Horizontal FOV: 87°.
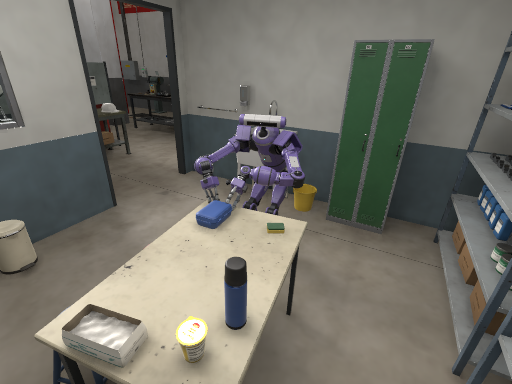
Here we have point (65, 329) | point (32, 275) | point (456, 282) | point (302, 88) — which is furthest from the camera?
point (302, 88)

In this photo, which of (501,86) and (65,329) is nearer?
(65,329)

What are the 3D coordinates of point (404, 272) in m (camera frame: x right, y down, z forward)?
(1.278, 0.693, 2.312)

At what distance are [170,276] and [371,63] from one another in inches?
91.22

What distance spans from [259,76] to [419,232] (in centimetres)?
255.4

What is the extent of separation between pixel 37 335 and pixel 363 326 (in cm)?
177.3

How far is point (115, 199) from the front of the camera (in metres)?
3.200

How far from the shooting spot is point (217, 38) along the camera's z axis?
3.355 metres

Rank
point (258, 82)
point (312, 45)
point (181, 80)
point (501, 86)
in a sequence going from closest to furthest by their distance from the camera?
point (501, 86), point (312, 45), point (258, 82), point (181, 80)

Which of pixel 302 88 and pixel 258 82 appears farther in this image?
pixel 258 82

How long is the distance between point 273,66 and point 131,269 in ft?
9.152

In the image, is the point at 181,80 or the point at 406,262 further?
the point at 181,80

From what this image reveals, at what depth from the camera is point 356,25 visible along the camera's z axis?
8.669 ft

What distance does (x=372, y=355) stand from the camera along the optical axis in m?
1.631

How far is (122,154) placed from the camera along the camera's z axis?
16.515 ft

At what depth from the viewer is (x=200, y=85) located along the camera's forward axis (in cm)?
371.8

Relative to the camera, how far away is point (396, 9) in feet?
8.065

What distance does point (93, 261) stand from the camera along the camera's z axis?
2.323 meters

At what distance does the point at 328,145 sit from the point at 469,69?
1.418m

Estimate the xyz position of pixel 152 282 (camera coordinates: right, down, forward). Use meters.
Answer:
(-0.432, 0.378, 1.121)

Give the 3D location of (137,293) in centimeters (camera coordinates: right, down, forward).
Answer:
(-47.0, 40.3, 106.5)

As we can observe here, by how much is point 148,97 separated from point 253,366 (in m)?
6.454

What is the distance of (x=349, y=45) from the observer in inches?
107.52
